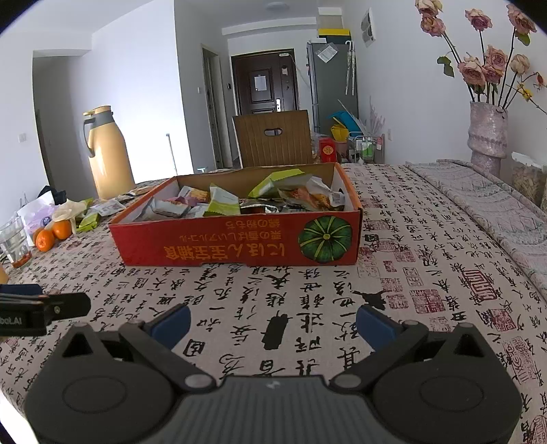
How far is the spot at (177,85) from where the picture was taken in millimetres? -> 2258 mm
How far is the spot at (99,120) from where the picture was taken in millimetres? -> 580 mm
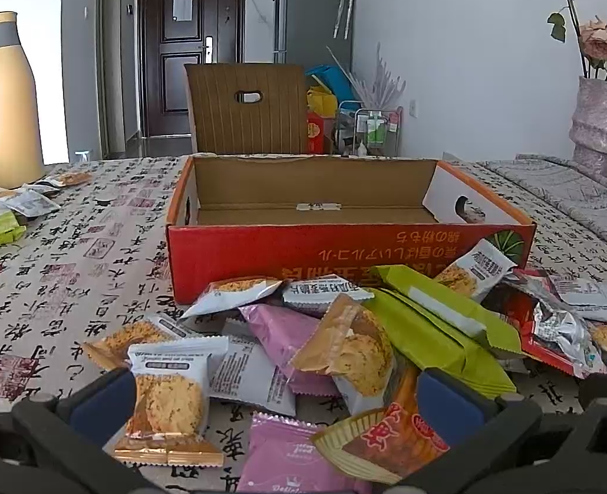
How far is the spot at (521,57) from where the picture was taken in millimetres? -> 1182 mm
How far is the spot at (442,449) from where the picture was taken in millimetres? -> 179 mm
